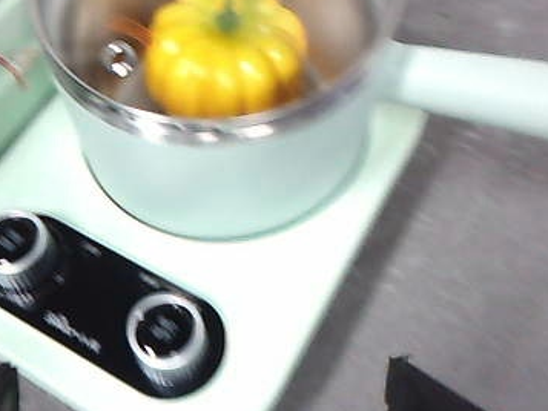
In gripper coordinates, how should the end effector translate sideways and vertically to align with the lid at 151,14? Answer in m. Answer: Shift 0.025 metres left and 0.041 metres up.
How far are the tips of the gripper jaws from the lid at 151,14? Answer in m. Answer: The lid at 151,14 is 0.271 metres away.
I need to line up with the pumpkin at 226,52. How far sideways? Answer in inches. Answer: 0.5 inches right or so.
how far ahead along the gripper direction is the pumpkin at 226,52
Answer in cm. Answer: Something like 22.8 centimetres.
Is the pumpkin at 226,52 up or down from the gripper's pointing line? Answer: The gripper should go up.
